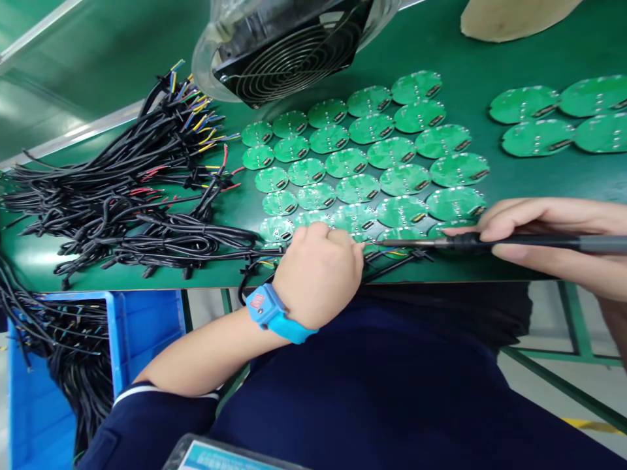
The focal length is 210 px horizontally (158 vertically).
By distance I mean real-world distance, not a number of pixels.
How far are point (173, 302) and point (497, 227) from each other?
0.561m

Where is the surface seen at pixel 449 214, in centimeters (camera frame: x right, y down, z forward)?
(12.5, -2.7, 24.0)

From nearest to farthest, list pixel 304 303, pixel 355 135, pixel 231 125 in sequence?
pixel 304 303
pixel 355 135
pixel 231 125

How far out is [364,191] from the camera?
248 millimetres

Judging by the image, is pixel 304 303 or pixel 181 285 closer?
pixel 304 303

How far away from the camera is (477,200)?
239mm

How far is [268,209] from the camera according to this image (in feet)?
0.846

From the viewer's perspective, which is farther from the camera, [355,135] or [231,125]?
[231,125]

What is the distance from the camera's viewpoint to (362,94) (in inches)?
10.09

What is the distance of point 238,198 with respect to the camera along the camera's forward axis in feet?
0.877

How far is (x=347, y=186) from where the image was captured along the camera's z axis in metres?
0.249

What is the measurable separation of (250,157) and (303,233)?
0.168m

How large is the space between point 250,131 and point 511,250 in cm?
30.4

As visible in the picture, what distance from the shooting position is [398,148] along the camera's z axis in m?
0.248

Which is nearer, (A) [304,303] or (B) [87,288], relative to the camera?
(A) [304,303]

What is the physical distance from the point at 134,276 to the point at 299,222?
298 millimetres

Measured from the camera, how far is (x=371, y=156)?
0.251 m

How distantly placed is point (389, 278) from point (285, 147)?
236 mm

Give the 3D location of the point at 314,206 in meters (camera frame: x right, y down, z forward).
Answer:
(-0.001, -0.045, 0.251)

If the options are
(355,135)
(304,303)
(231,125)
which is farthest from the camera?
(231,125)

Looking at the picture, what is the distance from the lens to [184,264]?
0.718ft

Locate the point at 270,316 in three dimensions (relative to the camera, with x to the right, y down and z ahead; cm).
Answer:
(-3.2, 7.9, 14.8)

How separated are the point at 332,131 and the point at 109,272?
44.7cm
